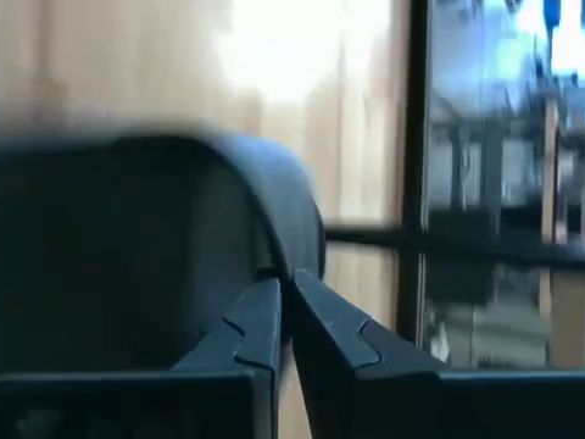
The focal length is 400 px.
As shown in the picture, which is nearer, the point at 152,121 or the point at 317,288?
the point at 317,288

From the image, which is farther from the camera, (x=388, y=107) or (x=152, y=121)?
(x=388, y=107)

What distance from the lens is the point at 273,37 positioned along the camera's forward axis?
241 mm

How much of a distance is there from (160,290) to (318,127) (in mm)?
182

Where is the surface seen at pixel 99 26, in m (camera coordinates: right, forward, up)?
(-0.076, 0.149, 0.076)

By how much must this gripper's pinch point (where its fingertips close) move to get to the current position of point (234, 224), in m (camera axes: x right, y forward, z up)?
(-0.021, 0.031, 0.017)

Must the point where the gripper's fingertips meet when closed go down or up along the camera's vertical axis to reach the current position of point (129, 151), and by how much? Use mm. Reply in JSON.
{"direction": "up", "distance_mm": 44}

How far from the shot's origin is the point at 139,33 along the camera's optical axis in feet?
0.537

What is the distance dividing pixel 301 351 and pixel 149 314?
0.073m

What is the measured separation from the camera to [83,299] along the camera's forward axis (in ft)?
0.441

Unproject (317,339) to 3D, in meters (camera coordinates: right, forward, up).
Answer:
(0.005, 0.077, -0.023)

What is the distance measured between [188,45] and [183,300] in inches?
4.79

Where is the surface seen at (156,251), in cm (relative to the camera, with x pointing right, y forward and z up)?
(-5.0, 14.2, -1.2)

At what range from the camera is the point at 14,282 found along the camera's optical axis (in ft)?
0.399

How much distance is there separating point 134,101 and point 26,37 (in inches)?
1.75

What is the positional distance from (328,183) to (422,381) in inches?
10.13

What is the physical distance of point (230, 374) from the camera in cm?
3.6

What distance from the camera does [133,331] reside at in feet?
0.449

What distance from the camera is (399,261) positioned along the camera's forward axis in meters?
0.407

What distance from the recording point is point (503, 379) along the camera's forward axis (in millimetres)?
38

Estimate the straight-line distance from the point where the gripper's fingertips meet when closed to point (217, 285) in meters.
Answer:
0.041

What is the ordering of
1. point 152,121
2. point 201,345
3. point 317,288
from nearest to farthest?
point 201,345
point 317,288
point 152,121

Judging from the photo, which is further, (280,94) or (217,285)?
(280,94)

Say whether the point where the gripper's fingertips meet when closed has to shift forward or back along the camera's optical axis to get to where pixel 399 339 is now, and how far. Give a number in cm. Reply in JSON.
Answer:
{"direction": "back", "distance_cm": 4.1}

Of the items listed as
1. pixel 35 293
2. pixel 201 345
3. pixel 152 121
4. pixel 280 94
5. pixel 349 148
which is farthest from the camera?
pixel 349 148

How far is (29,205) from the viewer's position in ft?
0.416

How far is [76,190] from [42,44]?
5.2 centimetres
